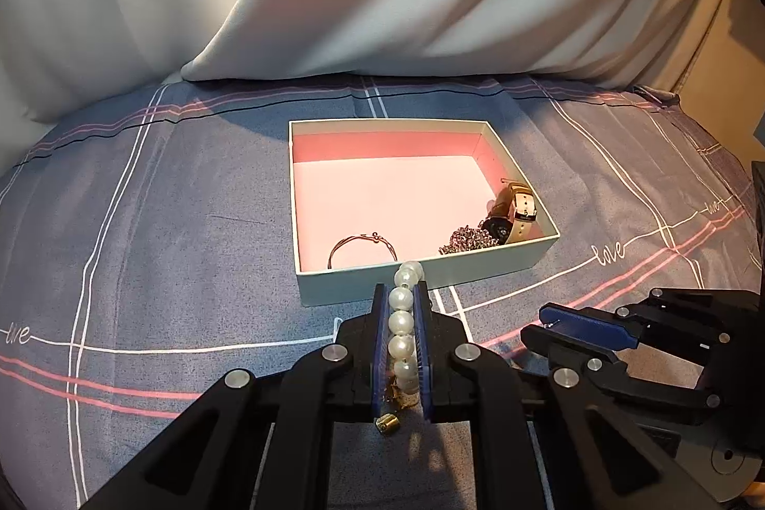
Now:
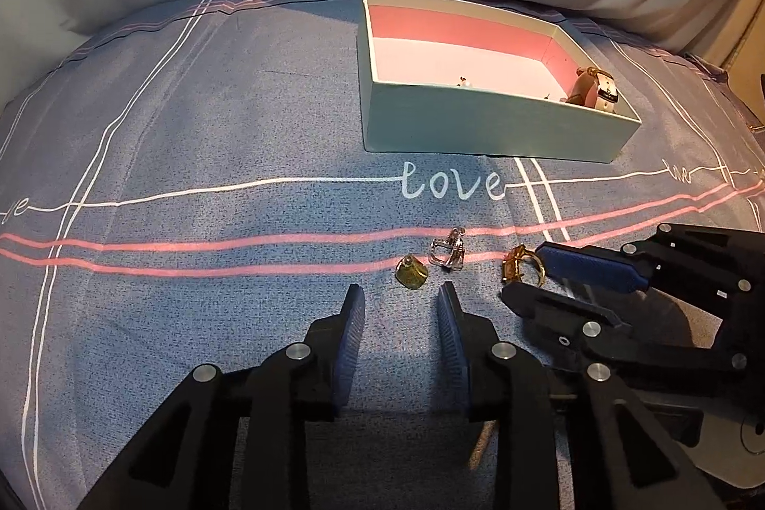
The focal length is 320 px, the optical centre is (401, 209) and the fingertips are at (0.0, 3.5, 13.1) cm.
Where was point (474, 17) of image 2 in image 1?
[400, 131]
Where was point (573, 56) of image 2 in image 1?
[500, 157]
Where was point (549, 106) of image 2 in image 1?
[457, 257]
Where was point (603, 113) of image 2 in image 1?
[514, 245]
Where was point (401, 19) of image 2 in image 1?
[328, 145]
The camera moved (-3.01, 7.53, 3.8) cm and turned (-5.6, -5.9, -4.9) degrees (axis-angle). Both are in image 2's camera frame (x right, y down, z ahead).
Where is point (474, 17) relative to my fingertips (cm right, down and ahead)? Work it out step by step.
Same point in image 1: (400, 131)
Lens distortion: too large to triangulate
Depth ≈ 25.0 cm
Right of the camera ≈ 6.7 cm
Down from the camera ≈ -17.7 cm
From the fingertips = (right, down, depth) - fingertips = (6.7, -17.7, 25.0) - (0.0, 3.5, 13.1) = (6.7, -21.2, 11.9) cm
Between the fingers? no
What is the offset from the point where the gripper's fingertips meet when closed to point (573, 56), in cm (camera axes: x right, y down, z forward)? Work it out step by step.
Same point in image 1: (500, 157)
Lens distortion: too large to triangulate
Depth ≈ 24.5 cm
Right of the camera ≈ 16.2 cm
Down from the camera ≈ -14.5 cm
From the fingertips = (right, down, depth) - fingertips = (16.2, -14.5, 24.5) - (0.0, 3.5, 13.1) = (16.2, -18.0, 11.4) cm
Between the fingers? no
